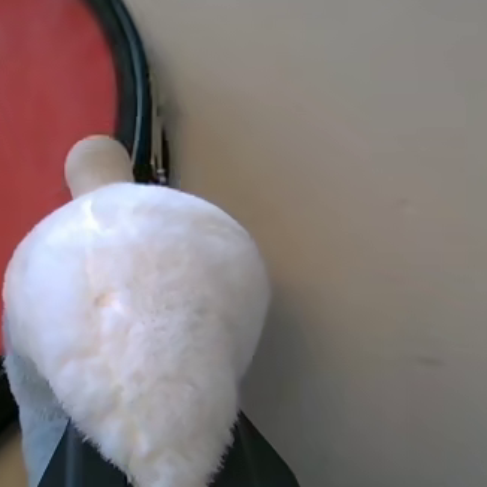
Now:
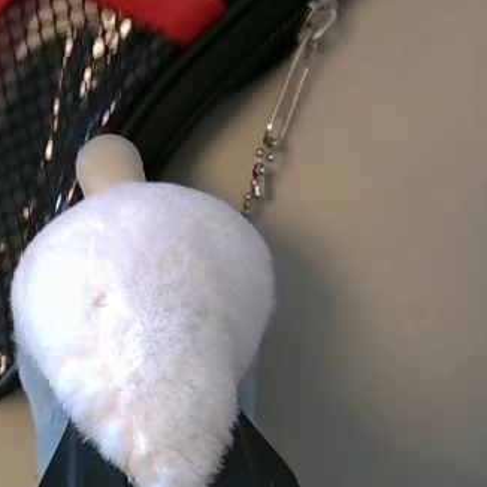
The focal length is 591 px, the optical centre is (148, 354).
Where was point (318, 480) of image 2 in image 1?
out of view
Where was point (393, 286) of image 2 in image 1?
out of view
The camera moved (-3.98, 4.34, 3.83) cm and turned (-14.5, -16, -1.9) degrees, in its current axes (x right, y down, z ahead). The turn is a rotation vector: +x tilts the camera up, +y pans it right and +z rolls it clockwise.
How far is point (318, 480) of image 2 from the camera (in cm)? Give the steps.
Same point in image 1: out of view, so can't triangulate
Depth ≈ 18.9 cm
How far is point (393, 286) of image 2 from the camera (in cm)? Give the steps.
Same point in image 1: out of view, so can't triangulate
Depth ≈ 17.5 cm
